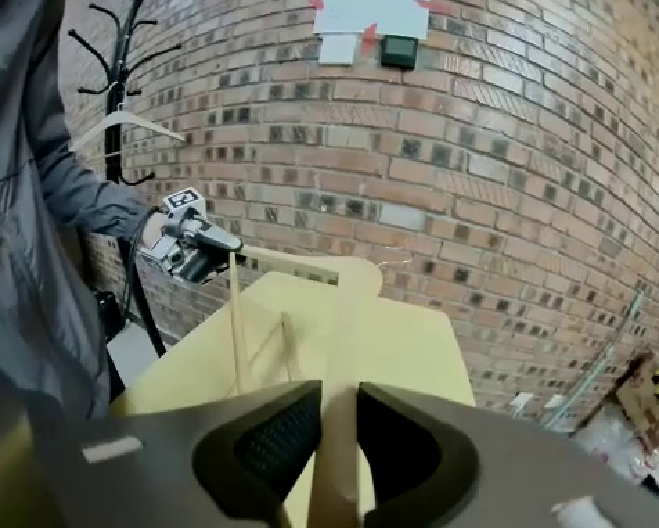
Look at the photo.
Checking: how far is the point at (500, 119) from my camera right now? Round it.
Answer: Around 0.38m
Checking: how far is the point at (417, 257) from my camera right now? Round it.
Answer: Around 0.57m
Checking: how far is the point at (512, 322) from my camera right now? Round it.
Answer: Around 0.54m
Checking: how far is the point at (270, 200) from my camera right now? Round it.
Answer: Around 0.63m
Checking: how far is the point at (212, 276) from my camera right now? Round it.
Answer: Around 0.36m
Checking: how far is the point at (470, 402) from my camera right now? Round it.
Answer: Around 0.31m
